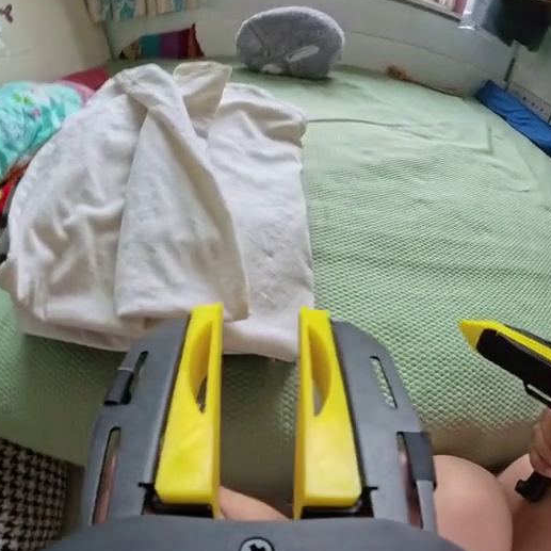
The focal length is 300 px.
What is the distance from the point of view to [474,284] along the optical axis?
0.420 m

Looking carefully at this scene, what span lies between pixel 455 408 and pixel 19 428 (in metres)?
0.586

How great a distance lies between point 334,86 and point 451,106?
1.980 ft

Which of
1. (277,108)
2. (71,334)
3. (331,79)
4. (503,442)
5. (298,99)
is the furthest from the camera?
(331,79)

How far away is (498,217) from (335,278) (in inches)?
17.37

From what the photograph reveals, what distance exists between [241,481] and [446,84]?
214.7 cm

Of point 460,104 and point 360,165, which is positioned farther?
point 460,104

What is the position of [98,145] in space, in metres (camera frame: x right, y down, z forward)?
(-0.175, -0.138, 0.260)

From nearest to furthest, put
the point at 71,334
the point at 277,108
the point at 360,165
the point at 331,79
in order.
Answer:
the point at 71,334 → the point at 277,108 → the point at 360,165 → the point at 331,79

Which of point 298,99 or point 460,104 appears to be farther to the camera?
point 460,104

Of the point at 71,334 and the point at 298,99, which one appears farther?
the point at 298,99

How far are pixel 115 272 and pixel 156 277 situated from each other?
3.6cm

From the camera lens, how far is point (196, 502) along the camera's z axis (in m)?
0.053

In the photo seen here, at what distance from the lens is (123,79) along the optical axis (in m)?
0.346

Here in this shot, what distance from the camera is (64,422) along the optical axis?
0.953 ft

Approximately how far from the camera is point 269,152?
1.334ft

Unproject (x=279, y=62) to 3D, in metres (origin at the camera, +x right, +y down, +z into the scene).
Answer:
(0.027, -0.966, 1.186)

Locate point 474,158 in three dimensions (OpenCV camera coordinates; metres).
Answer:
(0.589, -0.369, 0.758)

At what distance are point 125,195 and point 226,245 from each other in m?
0.111

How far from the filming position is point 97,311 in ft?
0.715

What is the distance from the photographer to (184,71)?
37.0 cm

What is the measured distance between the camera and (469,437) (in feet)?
0.982

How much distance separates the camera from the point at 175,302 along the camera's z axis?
0.224 metres
